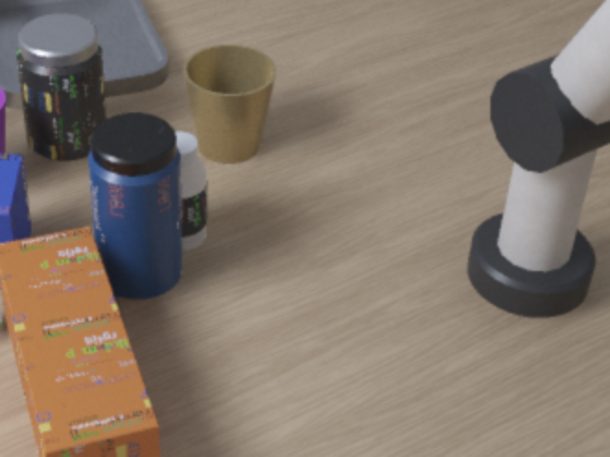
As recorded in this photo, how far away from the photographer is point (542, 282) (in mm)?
942

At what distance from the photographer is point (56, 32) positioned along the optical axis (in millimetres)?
1030

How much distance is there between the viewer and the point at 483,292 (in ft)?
3.172

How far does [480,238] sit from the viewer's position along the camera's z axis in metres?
0.978

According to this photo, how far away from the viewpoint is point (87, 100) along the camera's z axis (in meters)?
1.044

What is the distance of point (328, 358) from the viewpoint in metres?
0.917

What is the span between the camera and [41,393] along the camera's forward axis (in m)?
0.783

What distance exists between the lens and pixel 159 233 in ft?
2.978

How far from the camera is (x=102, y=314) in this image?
0.840m
